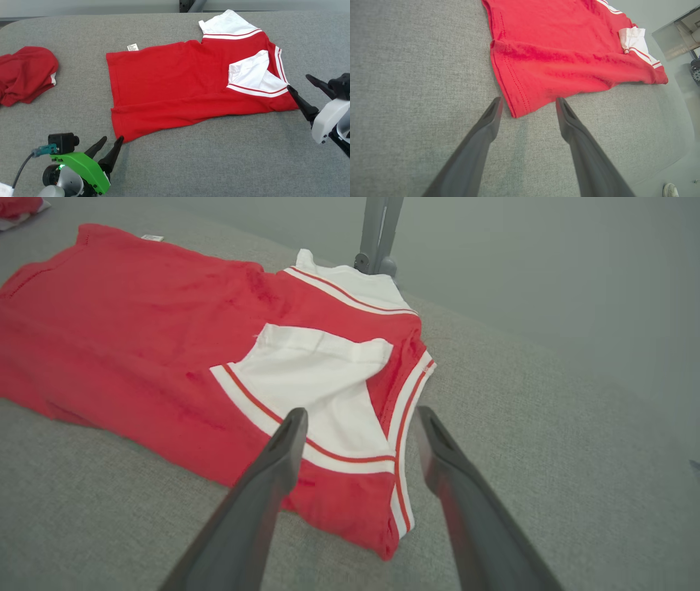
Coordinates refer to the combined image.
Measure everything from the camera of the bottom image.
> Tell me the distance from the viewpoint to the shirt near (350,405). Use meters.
0.199 m from the camera.
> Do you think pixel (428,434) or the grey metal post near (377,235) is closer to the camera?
It's pixel (428,434).
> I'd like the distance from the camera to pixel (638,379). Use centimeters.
Somewhere near 46.0 cm.
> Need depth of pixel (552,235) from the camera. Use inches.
15.2 in.
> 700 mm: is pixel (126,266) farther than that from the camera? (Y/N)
N
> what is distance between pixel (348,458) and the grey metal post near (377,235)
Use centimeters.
Roughly 49.0 cm in a straight line.
